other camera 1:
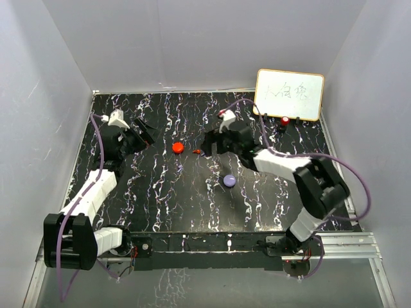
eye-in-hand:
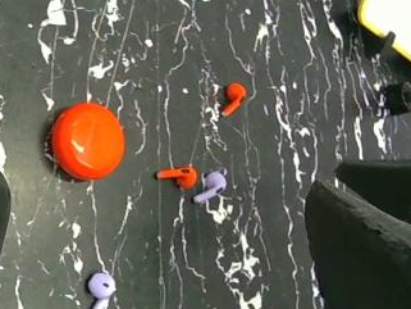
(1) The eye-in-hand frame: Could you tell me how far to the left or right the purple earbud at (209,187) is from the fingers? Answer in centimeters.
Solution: The lateral shift required before the jaws line up with the purple earbud at (209,187) is 4.0 cm right.
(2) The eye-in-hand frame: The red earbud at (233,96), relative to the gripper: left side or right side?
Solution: To line up with the red earbud at (233,96), the gripper must shift right.
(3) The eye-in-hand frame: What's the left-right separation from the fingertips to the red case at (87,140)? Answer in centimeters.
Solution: Taken left-right from the claw, the red case at (87,140) is located 4.3 cm left.
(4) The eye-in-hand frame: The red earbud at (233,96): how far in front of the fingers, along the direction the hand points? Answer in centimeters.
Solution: The approach depth from the fingertips to the red earbud at (233,96) is about 21.6 cm.
